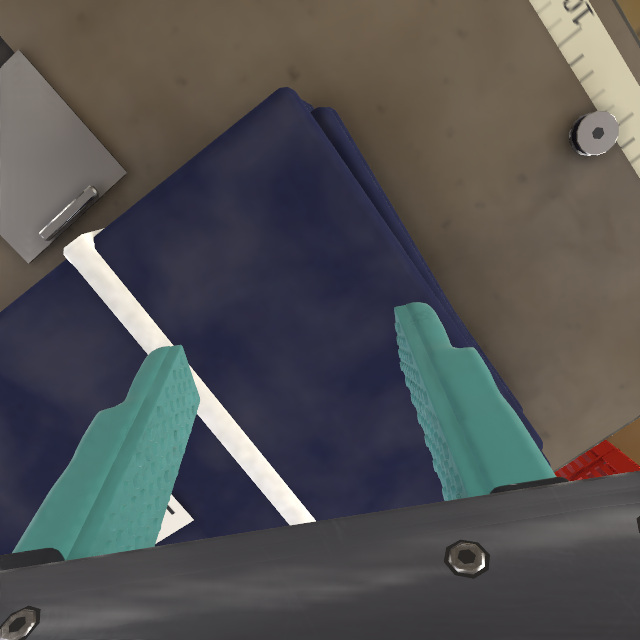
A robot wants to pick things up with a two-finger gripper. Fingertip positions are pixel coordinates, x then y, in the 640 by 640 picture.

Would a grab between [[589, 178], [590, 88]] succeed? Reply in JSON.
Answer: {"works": true}

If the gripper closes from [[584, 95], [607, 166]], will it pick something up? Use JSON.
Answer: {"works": true}

